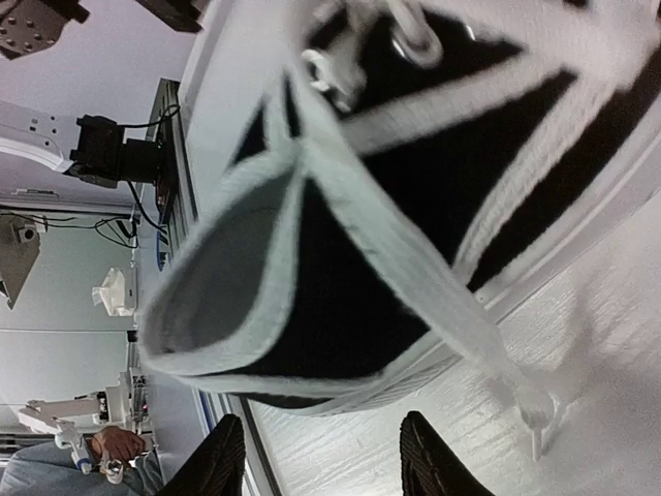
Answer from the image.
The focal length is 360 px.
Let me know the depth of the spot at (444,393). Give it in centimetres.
11.5 centimetres
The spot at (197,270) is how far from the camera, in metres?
0.101 metres
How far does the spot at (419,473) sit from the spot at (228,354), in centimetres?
5.5 centimetres
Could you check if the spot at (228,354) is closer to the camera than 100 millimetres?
Yes
